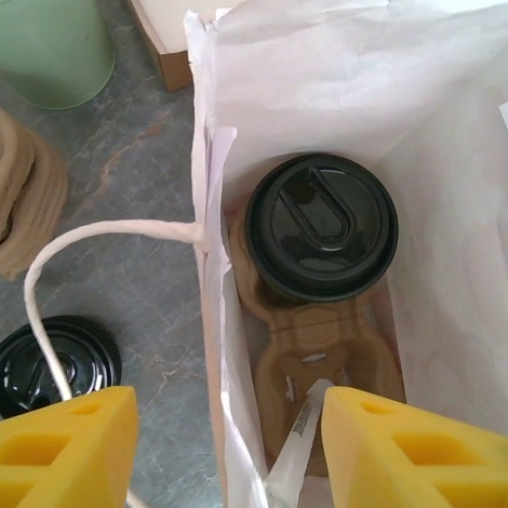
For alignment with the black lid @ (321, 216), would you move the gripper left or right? right
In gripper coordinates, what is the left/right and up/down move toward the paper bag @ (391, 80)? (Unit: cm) right by 6.5 cm, then up by 5.9 cm
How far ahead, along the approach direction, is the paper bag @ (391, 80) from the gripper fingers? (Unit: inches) approx. 4.6 in
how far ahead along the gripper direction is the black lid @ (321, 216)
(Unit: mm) approx. 153 mm
